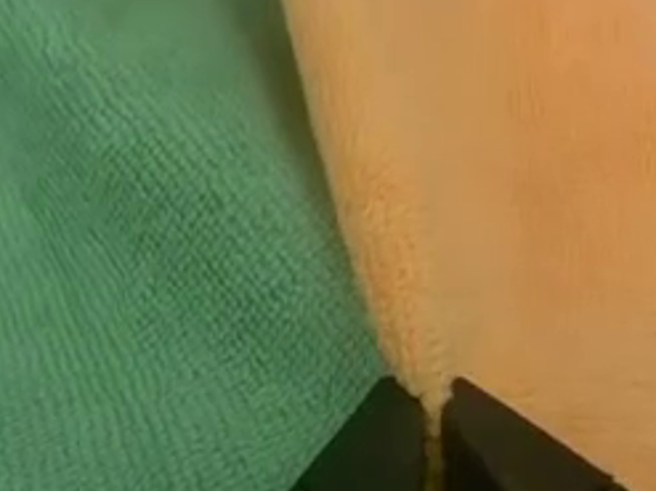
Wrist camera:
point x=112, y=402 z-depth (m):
0.138
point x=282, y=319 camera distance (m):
0.136
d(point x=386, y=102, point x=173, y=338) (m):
0.052
